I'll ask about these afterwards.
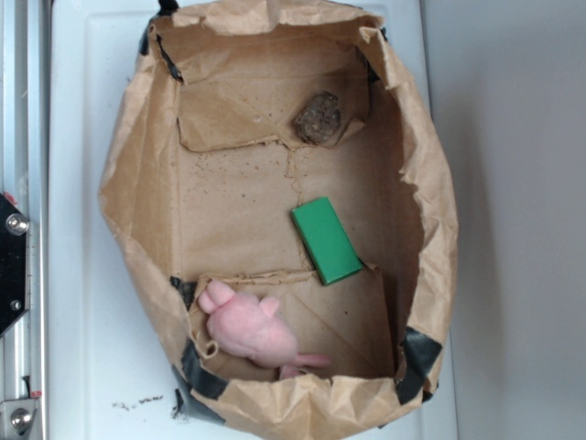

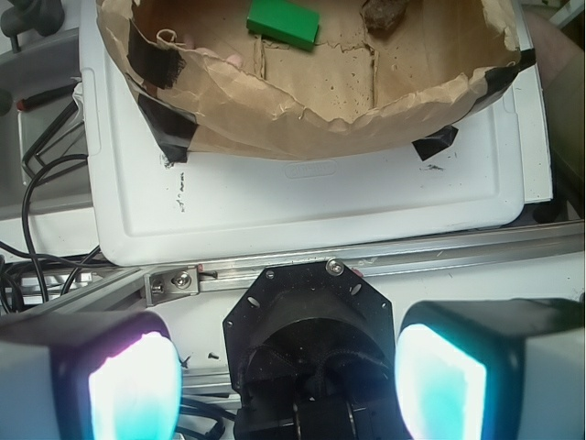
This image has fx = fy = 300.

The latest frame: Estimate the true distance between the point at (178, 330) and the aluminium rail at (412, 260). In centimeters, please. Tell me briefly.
About 22 centimetres apart.

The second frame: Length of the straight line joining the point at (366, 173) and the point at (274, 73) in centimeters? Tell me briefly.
Straight line: 12 centimetres.

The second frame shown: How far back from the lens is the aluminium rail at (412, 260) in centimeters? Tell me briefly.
27 centimetres, roughly.

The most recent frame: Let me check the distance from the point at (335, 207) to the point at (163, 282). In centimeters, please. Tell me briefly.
Approximately 17 centimetres.

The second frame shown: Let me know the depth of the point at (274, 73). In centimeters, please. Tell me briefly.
Roughly 27 centimetres.

